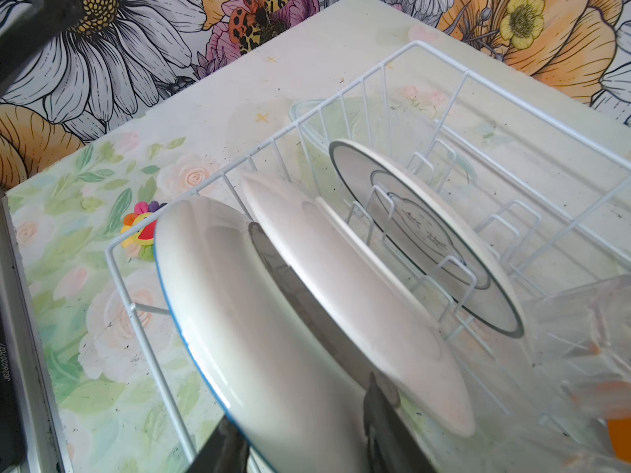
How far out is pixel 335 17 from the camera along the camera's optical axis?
52.2 cm

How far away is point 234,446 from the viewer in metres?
0.066

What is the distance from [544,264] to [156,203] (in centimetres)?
44.5

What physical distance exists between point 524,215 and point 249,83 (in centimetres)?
43.4

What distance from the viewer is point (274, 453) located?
0.073m

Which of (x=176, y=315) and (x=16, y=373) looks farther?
(x=16, y=373)

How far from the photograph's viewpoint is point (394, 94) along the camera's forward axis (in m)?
0.414

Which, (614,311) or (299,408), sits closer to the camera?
(299,408)

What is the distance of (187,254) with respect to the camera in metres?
0.097

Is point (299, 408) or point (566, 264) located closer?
point (299, 408)

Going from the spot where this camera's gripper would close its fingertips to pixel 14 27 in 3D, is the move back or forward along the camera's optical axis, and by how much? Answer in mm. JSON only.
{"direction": "forward", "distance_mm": 20}

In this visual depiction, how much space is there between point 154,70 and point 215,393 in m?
0.563

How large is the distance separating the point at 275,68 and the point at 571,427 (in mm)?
558

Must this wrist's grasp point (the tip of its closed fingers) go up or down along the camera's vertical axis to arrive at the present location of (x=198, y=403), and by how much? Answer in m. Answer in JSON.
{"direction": "down", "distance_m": 0.094}

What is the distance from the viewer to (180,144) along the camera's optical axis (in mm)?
399

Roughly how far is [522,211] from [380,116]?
0.214 meters

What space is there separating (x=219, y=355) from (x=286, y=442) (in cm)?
3.0

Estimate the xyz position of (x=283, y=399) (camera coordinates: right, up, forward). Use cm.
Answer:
(-1.0, -4.7, 7.8)

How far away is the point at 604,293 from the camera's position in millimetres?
154

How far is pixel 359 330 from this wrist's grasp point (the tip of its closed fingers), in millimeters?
31

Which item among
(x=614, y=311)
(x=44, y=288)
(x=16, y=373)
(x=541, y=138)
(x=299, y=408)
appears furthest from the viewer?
(x=541, y=138)

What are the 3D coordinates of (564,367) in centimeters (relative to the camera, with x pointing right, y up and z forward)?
(15.2, -7.5, 16.2)

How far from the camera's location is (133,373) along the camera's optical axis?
0.258 meters

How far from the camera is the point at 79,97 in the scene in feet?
1.394

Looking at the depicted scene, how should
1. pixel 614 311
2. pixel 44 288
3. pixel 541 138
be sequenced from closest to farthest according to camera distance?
1. pixel 614 311
2. pixel 44 288
3. pixel 541 138

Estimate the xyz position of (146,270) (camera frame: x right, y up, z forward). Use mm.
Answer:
(-202, -39, 309)

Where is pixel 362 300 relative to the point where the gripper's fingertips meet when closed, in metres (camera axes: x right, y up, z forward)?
(0.022, 0.031, 0.013)
